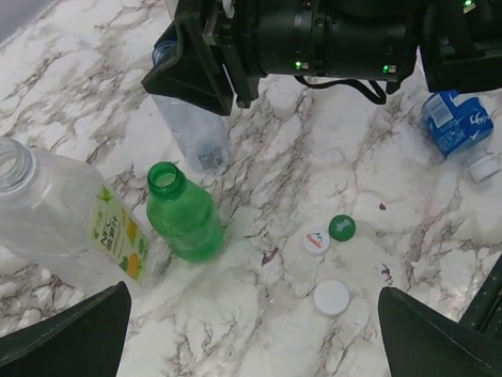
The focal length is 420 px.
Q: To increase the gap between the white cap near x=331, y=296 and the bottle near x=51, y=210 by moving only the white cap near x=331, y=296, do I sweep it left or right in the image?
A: right
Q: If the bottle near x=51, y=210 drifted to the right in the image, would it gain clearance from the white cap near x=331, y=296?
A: no
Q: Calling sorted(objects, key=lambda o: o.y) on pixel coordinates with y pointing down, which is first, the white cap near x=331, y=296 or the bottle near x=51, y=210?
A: the bottle
